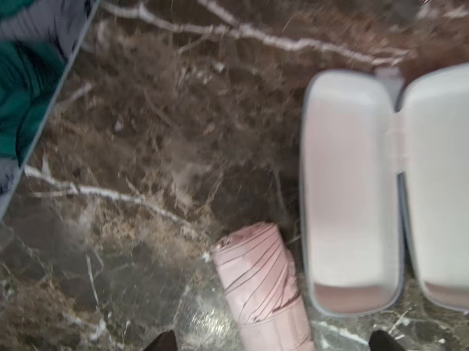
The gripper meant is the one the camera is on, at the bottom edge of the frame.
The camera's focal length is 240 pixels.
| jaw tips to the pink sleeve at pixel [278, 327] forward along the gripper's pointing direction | 5.0 cm |
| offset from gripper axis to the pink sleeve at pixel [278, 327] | right: 0.7 cm / down: 5.6 cm |
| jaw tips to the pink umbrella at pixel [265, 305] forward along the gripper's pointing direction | 5.7 cm |
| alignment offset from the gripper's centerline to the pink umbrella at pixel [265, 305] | left: 0.2 cm / down: 4.5 cm |
